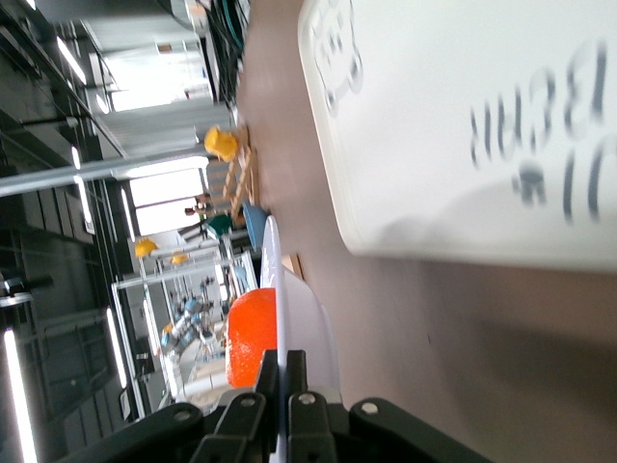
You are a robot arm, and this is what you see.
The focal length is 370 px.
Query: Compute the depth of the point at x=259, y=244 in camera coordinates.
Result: 102.0 cm
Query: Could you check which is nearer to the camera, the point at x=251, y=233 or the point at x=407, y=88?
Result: the point at x=407, y=88
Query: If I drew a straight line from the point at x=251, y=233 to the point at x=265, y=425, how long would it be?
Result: 94.8 cm
